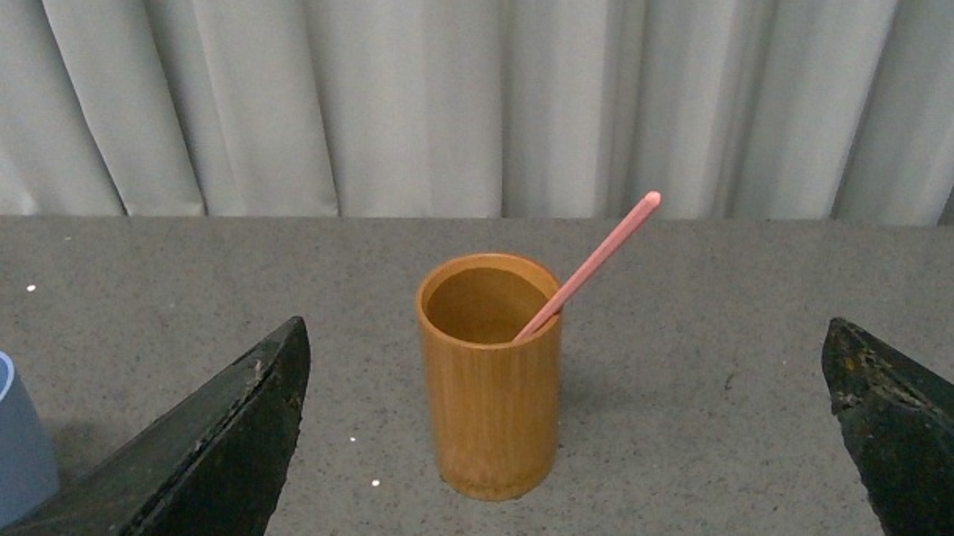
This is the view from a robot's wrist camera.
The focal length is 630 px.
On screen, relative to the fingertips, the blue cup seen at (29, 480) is lower.
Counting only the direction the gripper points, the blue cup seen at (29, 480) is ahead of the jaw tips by 13.9 cm.
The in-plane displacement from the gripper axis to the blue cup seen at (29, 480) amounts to 26.9 cm left and 23.8 cm down.
